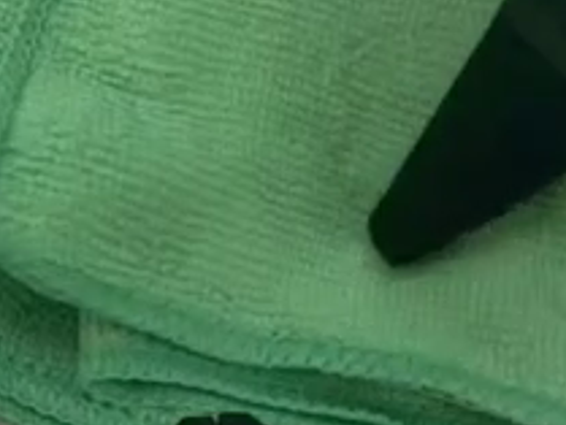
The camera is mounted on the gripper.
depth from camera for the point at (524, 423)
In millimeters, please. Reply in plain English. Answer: The point at (524, 423) is at a depth of 136 mm.
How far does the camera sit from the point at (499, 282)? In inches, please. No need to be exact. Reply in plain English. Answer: The point at (499, 282) lies at roughly 5 in from the camera.
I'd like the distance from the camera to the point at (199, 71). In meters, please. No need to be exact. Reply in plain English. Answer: Looking through the camera, the point at (199, 71) is about 0.14 m away.
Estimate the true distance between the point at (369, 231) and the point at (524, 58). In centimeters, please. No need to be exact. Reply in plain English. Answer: As the crow flies, the point at (369, 231) to the point at (524, 58) is 3 cm.
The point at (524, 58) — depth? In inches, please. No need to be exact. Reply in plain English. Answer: The range from the camera to the point at (524, 58) is 5 in.
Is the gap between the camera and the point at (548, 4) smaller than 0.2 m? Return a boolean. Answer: true
